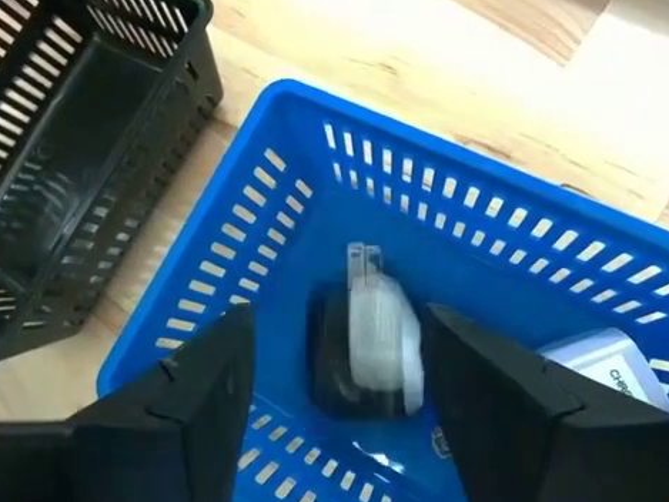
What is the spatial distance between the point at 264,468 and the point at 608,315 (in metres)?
0.122

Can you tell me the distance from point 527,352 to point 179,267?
99 millimetres

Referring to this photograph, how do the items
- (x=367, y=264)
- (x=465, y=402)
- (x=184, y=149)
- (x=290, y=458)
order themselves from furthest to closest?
(x=184, y=149) → (x=367, y=264) → (x=290, y=458) → (x=465, y=402)

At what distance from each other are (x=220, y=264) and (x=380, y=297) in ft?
0.178

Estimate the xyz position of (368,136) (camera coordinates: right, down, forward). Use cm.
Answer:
(1.0, -3.5, 14.1)

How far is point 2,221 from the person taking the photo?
0.721 ft

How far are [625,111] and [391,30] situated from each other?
0.098 m

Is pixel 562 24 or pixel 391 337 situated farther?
pixel 562 24

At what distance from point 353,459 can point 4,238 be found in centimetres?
19.4

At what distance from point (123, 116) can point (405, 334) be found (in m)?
0.171

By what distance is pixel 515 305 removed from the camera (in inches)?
6.65

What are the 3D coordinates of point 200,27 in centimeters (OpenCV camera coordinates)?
(-4.8, -8.0, 16.2)

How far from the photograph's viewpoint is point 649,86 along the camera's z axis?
0.179 m

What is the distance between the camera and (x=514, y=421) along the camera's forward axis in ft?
0.237

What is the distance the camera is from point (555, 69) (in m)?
0.187

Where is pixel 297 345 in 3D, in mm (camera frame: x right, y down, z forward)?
(-15, 37, 182)

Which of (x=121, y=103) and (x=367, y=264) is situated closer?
(x=367, y=264)

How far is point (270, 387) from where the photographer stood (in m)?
0.181

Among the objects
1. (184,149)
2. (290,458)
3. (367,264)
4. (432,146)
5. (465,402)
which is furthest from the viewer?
(184,149)

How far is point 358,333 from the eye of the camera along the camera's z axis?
0.480 ft

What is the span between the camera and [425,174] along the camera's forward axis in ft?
0.488

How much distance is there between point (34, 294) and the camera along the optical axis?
0.153 m

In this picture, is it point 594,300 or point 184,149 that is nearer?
point 594,300
